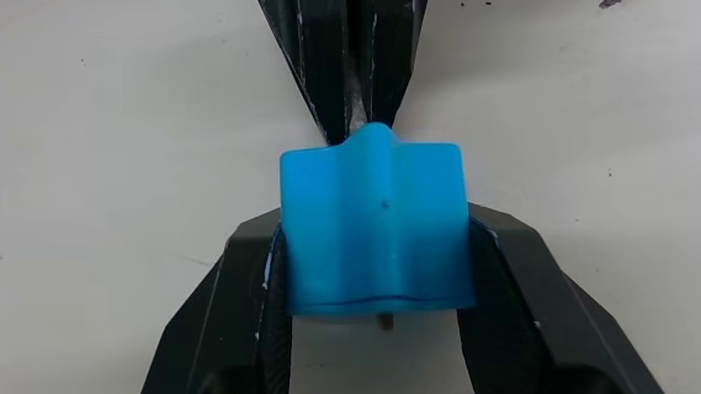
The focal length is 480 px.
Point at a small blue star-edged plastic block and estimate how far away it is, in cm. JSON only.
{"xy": [373, 205], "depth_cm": 7.7}
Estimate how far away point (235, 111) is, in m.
0.111
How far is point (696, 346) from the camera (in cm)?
8.8
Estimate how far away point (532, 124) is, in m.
0.103
